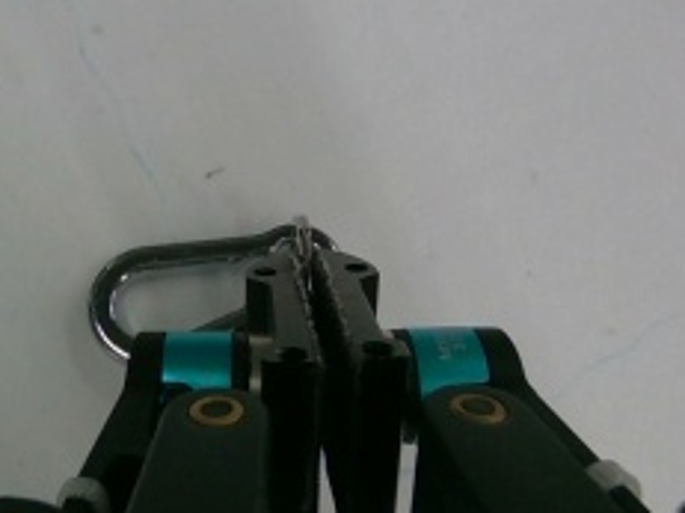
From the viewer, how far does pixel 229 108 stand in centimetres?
13.6

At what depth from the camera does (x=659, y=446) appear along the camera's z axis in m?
0.156

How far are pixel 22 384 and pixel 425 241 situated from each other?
8.8cm

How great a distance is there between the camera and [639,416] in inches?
6.14

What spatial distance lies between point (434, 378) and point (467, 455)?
1.6 cm

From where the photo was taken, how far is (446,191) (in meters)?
0.150

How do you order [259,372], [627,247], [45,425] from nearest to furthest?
[259,372], [45,425], [627,247]

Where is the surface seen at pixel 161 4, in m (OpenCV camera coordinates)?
(-0.039, -0.054, 0.135)

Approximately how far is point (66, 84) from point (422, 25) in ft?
0.272

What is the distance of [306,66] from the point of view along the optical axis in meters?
0.145

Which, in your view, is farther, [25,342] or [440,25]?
[440,25]

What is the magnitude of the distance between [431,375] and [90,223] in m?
0.076

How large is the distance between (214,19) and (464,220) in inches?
2.77

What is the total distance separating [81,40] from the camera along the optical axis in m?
0.127

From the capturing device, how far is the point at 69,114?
0.404ft

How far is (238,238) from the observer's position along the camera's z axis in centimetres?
12.7

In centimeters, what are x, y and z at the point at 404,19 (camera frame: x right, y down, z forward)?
(1.4, -5.5, 15.7)

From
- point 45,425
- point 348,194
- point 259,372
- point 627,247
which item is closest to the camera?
point 259,372

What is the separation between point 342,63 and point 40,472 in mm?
106

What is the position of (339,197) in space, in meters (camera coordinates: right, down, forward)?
(-0.001, -0.013, 0.141)

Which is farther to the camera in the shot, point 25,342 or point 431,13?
point 431,13

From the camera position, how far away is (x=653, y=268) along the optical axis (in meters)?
0.166
